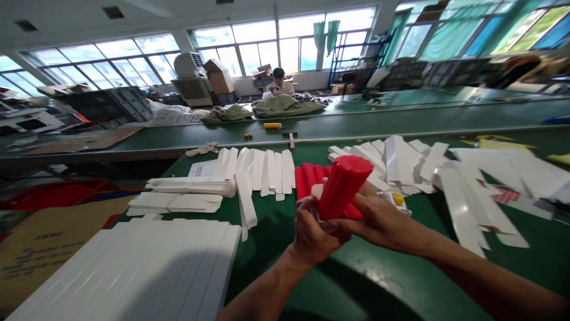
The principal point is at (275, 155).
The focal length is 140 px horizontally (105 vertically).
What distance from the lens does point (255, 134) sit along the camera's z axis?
1263 millimetres

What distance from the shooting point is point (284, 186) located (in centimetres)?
64.7

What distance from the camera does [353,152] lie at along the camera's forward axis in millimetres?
795

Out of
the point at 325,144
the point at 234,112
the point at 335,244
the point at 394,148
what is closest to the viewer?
the point at 335,244

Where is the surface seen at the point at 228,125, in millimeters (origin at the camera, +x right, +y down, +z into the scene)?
(-552, -475, 1607)

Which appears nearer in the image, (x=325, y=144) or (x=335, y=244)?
(x=335, y=244)

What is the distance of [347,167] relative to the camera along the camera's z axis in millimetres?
137

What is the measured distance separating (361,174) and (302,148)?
80.0 centimetres

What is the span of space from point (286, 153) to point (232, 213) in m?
0.517

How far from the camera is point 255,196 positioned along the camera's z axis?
2.061 ft

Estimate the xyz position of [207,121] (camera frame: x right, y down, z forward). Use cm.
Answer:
(-80.0, -54.1, 161.3)

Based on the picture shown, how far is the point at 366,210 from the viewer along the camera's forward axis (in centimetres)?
18.3

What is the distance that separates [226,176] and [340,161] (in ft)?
2.254

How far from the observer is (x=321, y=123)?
61.07 inches

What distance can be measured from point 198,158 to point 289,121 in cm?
97.4

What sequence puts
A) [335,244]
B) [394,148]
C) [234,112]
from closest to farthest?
[335,244] → [394,148] → [234,112]

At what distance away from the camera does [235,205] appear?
60.2 centimetres

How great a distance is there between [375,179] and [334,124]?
3.751 ft

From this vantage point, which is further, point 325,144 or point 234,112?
point 234,112

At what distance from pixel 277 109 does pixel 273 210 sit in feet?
4.497

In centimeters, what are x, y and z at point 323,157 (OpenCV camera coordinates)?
(29.5, 0.6, 83.9)

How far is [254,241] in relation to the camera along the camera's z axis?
46.7cm
